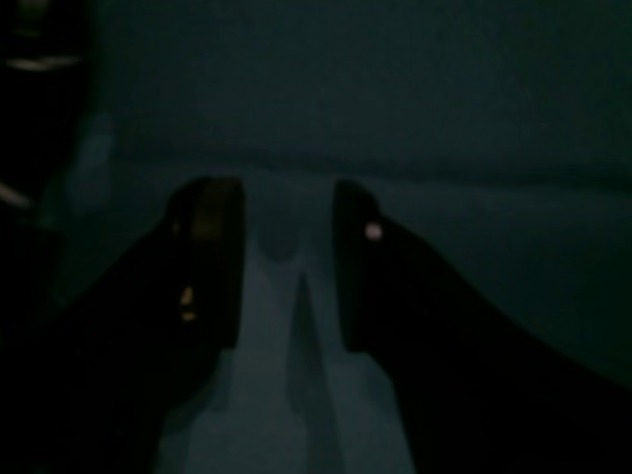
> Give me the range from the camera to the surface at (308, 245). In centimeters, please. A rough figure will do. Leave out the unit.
16
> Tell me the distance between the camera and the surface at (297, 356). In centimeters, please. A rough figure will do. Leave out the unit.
16
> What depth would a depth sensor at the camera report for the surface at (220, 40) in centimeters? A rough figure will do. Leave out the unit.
14
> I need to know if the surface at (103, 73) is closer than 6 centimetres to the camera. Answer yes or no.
No.
